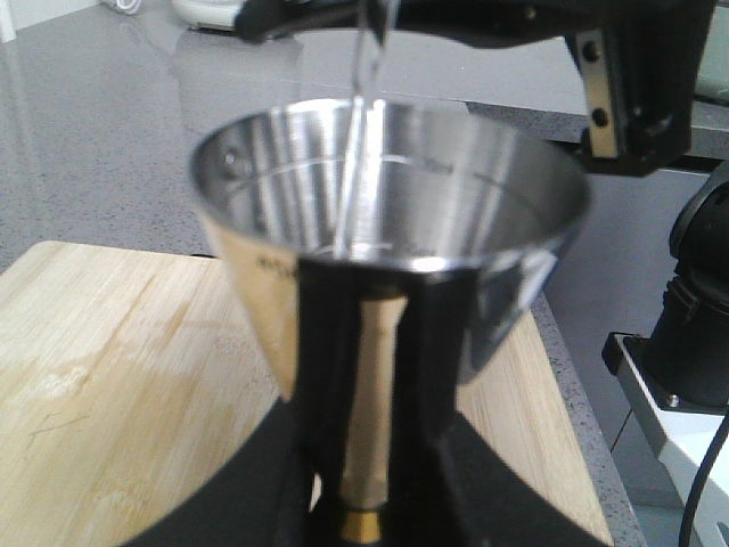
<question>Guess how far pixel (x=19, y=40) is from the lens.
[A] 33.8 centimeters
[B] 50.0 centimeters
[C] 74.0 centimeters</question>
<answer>[C]</answer>
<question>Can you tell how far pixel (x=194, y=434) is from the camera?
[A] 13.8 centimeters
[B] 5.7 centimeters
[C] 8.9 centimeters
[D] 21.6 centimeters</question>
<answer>[D]</answer>
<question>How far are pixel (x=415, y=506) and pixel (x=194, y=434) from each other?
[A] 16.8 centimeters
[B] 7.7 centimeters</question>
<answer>[A]</answer>
